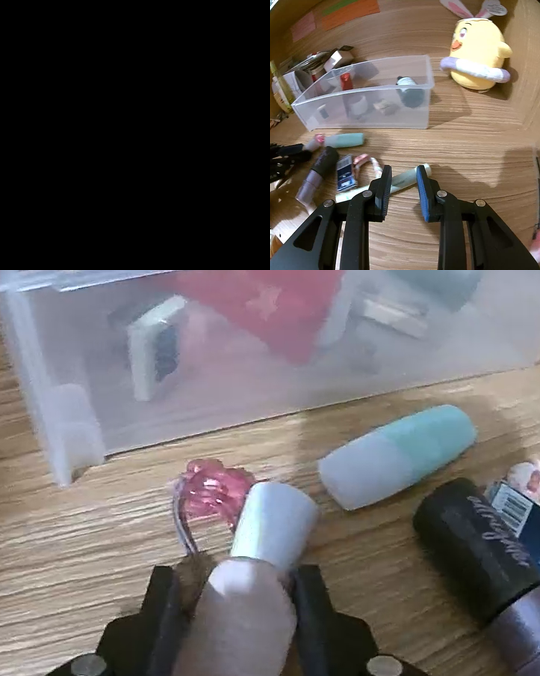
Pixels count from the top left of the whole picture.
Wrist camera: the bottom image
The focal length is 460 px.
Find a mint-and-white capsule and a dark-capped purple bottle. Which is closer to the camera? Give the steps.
Mint-and-white capsule: at (396, 455), depth ≈ 15.5 cm
Dark-capped purple bottle: at (499, 579), depth ≈ 11.1 cm
Comparison: 11.1 < 15.5
Answer: dark-capped purple bottle
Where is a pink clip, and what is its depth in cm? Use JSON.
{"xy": [212, 492], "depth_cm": 15.1}
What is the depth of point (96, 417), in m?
0.137
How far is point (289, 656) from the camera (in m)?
0.121
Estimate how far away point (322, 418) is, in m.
0.180
